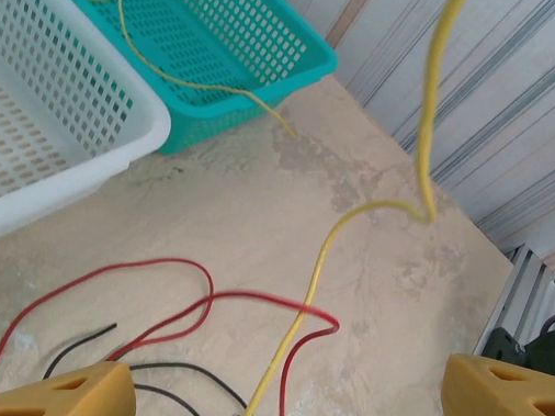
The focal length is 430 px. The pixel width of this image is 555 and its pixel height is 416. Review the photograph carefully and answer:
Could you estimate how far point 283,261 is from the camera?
45.1 cm

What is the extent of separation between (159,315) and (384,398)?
233mm

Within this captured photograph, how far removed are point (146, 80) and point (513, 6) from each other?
1.681 ft

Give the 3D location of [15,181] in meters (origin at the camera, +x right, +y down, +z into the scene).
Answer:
(-0.221, -0.022, 0.360)

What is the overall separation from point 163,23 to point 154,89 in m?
0.269

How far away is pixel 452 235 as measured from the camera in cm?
61.8

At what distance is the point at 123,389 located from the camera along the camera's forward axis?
89 millimetres

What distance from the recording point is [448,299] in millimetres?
536

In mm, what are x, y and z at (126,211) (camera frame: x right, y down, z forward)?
(-140, 3, 399)

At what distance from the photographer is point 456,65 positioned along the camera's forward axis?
2.136 ft

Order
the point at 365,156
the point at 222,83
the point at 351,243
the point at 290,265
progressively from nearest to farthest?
1. the point at 290,265
2. the point at 351,243
3. the point at 222,83
4. the point at 365,156

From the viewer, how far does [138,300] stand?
0.358m

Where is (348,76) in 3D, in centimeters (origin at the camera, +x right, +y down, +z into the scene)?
(12.7, -23.5, 76.9)

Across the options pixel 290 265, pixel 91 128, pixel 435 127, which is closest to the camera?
pixel 91 128

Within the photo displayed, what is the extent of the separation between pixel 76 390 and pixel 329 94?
643mm

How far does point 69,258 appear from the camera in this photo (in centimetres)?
35.1

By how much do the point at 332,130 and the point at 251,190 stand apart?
19.9 cm

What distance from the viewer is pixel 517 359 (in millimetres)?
514

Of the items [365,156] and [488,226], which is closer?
[365,156]

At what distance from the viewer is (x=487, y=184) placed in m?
0.693

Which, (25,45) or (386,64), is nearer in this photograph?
(25,45)

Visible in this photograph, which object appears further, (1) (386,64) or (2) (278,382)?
(1) (386,64)

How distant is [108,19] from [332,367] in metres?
0.480
